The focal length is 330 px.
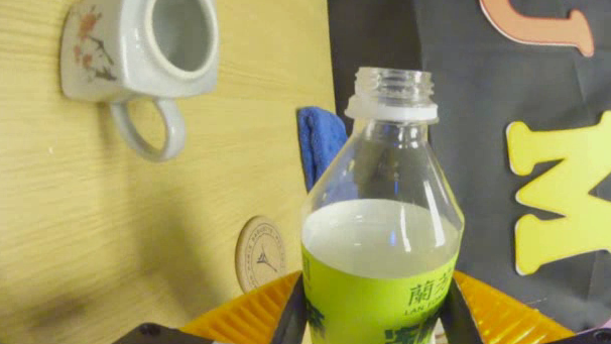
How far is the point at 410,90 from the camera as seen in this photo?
0.094 meters

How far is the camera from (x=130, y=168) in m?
0.181

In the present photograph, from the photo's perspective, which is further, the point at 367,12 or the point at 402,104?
the point at 367,12

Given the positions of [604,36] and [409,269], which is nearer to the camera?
[409,269]

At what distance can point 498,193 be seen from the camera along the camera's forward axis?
0.516 meters

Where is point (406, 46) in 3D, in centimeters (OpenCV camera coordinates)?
(18.8, -27.3, 55.4)

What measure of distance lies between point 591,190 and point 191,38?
2.318ft

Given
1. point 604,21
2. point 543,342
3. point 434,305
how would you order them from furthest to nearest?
point 604,21
point 434,305
point 543,342

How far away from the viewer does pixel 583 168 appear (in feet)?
1.514

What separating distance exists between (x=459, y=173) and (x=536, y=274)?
0.298m

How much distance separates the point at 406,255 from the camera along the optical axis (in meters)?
0.090

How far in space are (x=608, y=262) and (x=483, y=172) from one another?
15.73 inches

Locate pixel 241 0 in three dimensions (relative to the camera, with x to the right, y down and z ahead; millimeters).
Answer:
(-77, -196, 289)

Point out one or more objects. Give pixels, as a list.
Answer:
- uncapped water bottle (381, 236)
- white flowered teapot (136, 44)
- round wooden coaster (259, 253)

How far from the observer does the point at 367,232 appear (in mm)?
94

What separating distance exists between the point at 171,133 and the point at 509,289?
2.140ft

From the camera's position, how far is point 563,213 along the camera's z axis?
1.561ft

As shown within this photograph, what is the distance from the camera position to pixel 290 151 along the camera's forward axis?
0.401 metres
